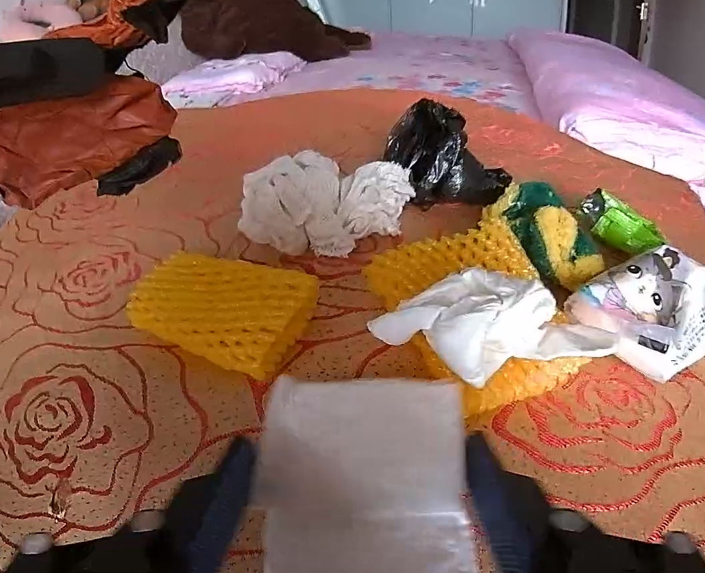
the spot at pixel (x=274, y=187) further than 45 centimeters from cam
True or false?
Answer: False.
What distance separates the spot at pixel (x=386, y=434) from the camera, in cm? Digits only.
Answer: 10.3
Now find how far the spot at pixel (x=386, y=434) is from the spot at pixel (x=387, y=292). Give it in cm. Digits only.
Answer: 6.7
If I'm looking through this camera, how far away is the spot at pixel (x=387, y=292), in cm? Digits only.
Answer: 15.8
